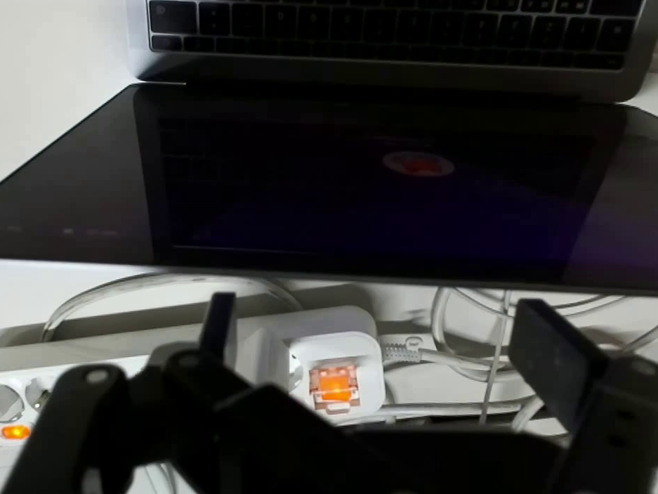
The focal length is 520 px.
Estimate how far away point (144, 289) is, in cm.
38.9
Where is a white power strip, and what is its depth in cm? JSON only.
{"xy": [323, 334], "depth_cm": 34.6}
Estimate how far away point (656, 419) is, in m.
0.091
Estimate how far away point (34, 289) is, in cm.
39.1
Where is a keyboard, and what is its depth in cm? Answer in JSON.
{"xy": [560, 34], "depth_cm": 29.1}
